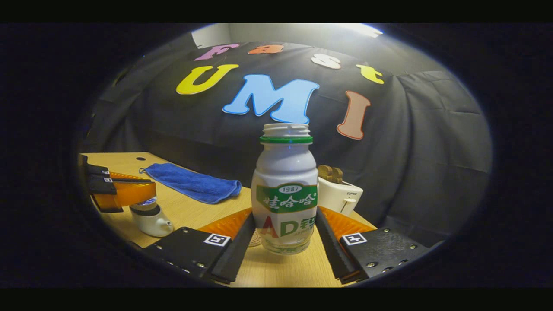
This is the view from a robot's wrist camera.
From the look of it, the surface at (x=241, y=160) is 51.8cm from the camera.
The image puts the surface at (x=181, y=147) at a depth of 50.1cm.
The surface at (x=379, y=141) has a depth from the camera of 49.1cm.
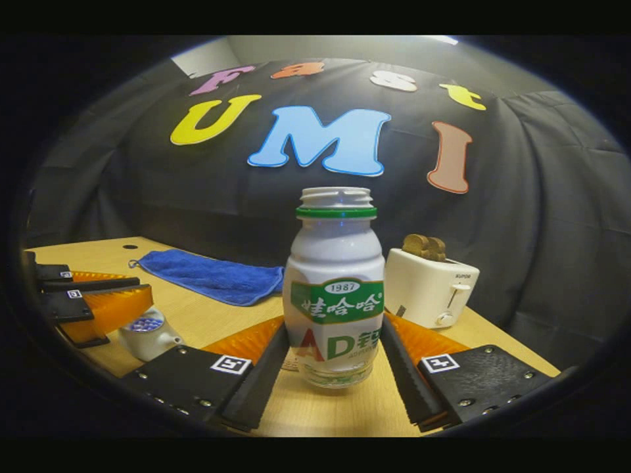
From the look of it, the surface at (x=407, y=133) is 44.6cm from the camera.
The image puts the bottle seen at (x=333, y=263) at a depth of 9.3cm.
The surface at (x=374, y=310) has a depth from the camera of 9.9cm.
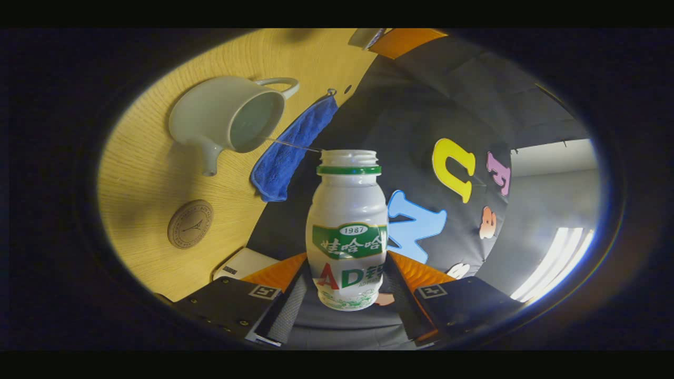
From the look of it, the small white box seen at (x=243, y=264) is 33.8cm from the camera.
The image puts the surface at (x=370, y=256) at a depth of 10.2cm.
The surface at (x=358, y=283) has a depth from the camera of 10.7cm.
